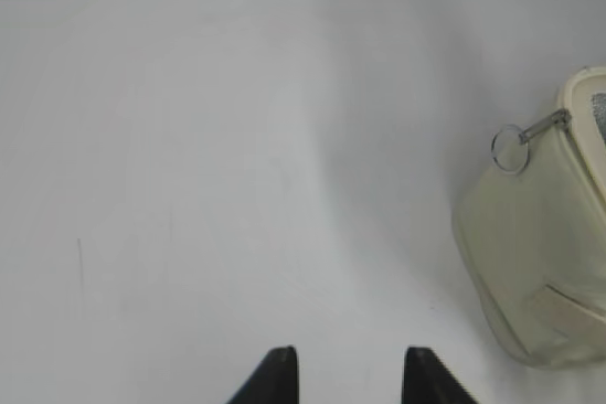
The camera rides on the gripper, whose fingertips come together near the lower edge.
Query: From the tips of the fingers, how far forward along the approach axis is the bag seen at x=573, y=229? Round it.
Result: 6in.
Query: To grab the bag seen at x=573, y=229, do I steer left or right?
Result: Right.
